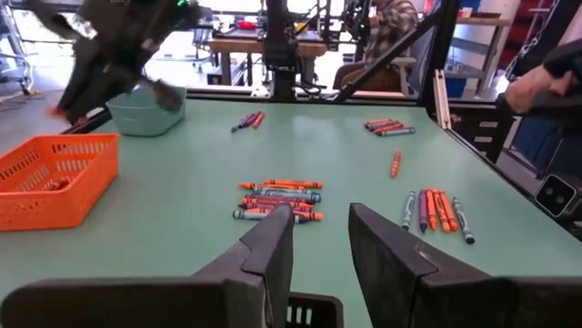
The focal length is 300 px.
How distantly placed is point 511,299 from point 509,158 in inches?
130.54

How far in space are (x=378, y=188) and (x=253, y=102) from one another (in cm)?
46.5

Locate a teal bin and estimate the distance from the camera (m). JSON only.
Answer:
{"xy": [146, 111], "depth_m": 0.545}

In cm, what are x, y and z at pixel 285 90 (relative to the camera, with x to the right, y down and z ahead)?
(-2.0, -19.8, 76.6)

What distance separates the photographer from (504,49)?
3.533 m

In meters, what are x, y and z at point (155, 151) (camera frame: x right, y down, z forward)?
(-0.243, -0.027, 0.518)

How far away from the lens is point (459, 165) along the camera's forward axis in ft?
1.690

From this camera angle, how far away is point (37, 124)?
8.531ft

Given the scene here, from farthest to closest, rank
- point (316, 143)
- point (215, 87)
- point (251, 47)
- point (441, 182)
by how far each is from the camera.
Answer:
point (251, 47) → point (215, 87) → point (316, 143) → point (441, 182)

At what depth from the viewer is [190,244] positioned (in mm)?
322

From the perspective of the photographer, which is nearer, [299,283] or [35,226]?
[299,283]

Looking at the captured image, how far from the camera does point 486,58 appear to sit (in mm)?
3479

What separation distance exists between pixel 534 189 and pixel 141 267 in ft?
1.802

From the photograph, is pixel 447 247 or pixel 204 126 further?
pixel 204 126

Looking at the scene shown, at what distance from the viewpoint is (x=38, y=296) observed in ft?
0.119

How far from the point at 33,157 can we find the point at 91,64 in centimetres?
18.6

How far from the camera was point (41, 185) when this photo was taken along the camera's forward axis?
40.4 cm

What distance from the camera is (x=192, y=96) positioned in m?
0.803
